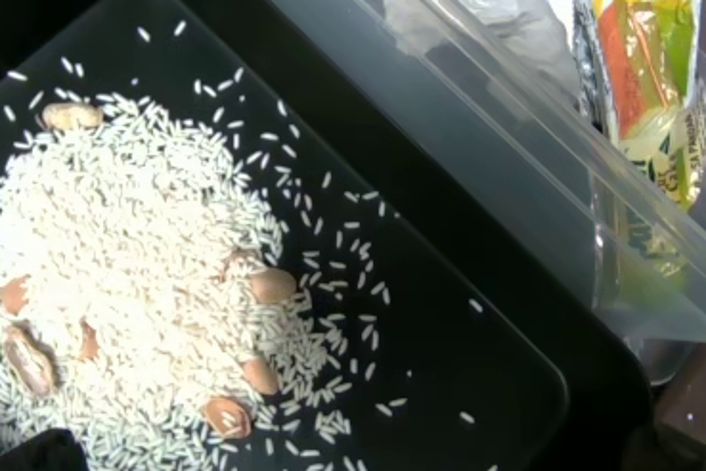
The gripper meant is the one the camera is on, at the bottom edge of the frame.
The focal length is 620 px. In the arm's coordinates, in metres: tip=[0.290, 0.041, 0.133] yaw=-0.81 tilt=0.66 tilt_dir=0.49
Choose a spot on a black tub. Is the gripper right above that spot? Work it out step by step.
Black tub: at (538, 470)
Where the gripper would land: (272, 396)
Offset right in the picture ≈ 0.103 m
Offset up in the picture ≈ -0.028 m
Picture right, in the arm's axes = (cos(yaw), sin(yaw)) = (cos(-0.81), sin(-0.81)) = (0.689, -0.724)
Picture up, in the arm's axes = (-sin(yaw), cos(yaw)) = (0.724, 0.689)
Move = offset right × picture right + offset up × picture up = 0.103 × (0.689, -0.724) + (-0.028) × (0.724, 0.689) = (0.051, -0.094) m
Target = tip + move = (0.290, 0.041) + (0.051, -0.094) = (0.341, -0.053) m
Distance to move = √(0.051² + (-0.094)²) = 0.107 m
Lined up (within 0.02 m)? 0.107 ≥ 0.02, so no
